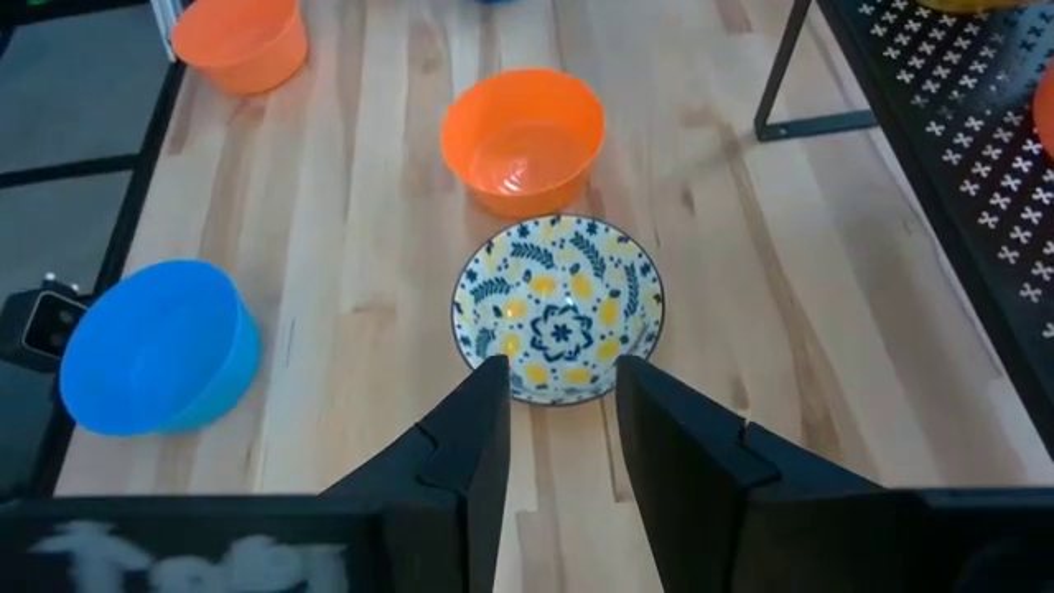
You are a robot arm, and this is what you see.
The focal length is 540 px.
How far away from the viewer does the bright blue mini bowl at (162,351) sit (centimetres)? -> Approximately 38.0 centimetres.
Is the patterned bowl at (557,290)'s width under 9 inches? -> Yes.
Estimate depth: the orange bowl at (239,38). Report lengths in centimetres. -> I'd say 52.3 centimetres.
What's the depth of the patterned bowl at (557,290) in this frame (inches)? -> The depth is 13.9 inches.
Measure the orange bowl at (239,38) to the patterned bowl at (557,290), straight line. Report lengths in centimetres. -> They're about 42.7 centimetres apart.
